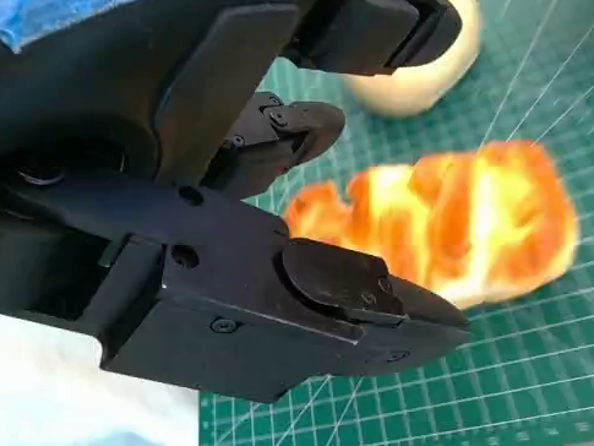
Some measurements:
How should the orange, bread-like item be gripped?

Gently, without squashing it.

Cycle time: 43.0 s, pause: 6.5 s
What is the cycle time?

The cycle time is 43.0 s.

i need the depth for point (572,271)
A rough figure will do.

18 cm.

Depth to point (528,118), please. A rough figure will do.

22 cm.

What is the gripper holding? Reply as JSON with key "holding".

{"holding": null}

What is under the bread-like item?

The bread-like item is on a green mat with a grid of lines.

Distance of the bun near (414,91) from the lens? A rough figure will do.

24 cm.

